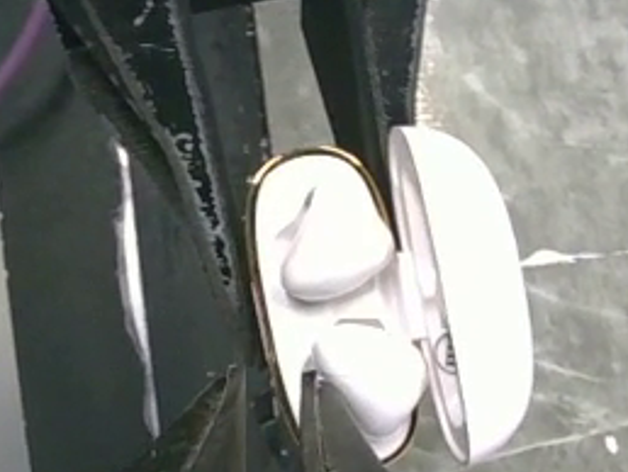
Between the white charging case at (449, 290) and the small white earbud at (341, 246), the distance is 0.7 in.
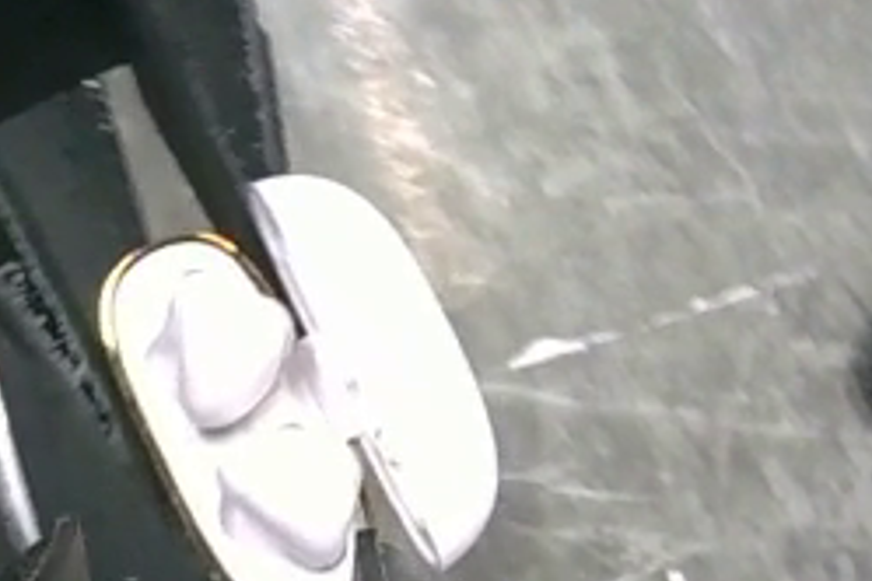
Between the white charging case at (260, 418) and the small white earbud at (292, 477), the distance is 0.3 in.
